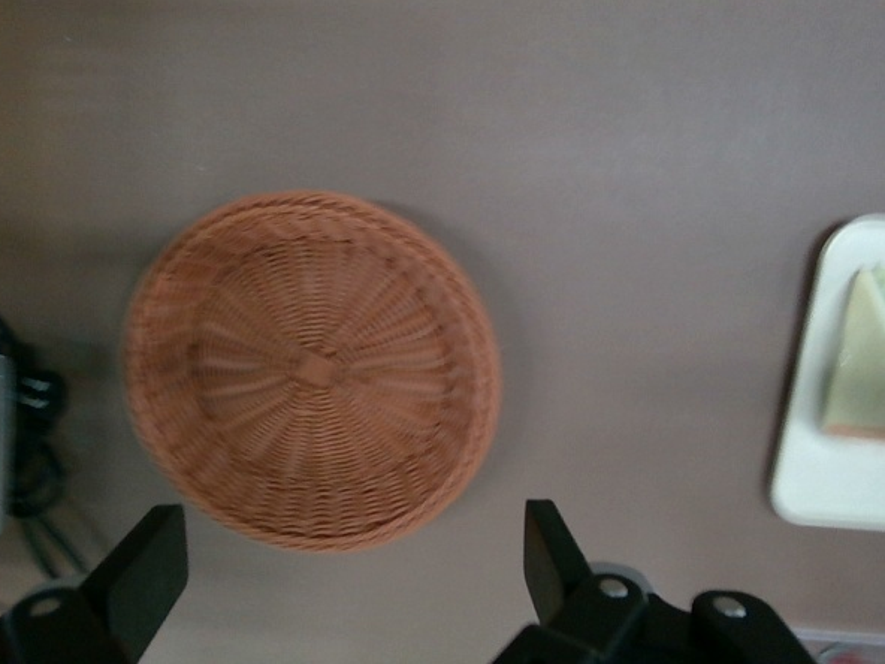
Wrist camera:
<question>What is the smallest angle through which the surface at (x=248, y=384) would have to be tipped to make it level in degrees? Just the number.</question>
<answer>2</answer>
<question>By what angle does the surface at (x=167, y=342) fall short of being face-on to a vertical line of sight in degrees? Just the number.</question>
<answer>57</answer>
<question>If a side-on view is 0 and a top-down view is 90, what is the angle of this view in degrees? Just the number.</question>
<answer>75</answer>
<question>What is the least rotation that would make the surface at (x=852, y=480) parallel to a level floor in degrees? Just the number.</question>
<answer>0</answer>
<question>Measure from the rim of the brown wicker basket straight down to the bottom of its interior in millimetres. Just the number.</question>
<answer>41</answer>
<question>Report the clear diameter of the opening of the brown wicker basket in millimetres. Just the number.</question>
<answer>274</answer>
